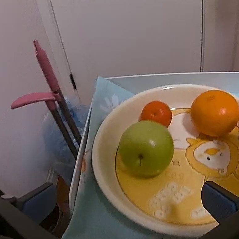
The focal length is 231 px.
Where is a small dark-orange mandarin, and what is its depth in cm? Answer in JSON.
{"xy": [156, 113], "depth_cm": 25.9}
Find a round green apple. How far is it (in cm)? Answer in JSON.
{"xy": [146, 149], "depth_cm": 20.7}
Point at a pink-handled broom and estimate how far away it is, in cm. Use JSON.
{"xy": [49, 72], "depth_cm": 41.3}
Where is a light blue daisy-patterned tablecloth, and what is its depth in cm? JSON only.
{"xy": [99, 231], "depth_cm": 19.9}
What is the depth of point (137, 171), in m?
0.218
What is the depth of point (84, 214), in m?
0.199
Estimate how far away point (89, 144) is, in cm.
23.2
